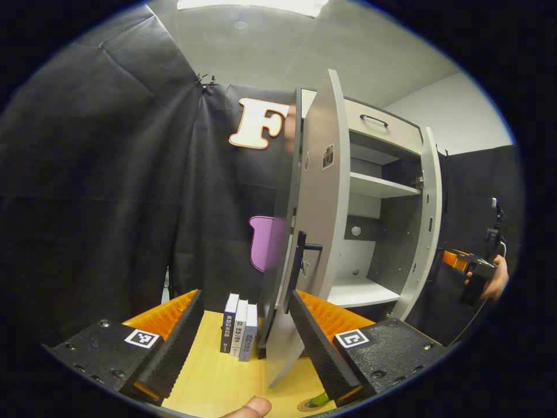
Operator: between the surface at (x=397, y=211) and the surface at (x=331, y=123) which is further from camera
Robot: the surface at (x=397, y=211)
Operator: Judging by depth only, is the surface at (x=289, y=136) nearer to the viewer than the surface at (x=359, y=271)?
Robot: yes
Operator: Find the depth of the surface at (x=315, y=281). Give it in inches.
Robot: 10.0 inches
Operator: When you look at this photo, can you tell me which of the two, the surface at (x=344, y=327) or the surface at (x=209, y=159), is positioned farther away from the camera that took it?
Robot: the surface at (x=209, y=159)
